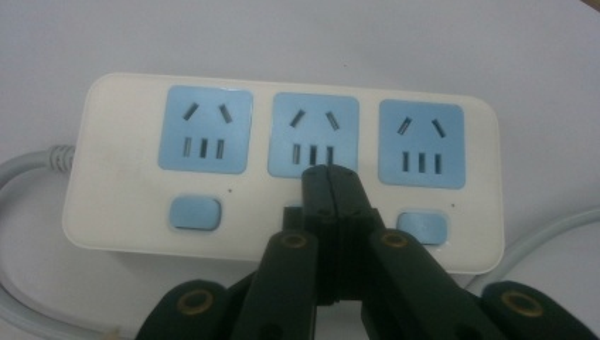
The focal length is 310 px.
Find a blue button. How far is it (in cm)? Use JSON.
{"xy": [194, 214], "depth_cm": 10.8}
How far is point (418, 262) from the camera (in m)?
0.063
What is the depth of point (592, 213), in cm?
13.9
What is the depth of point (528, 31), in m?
0.166
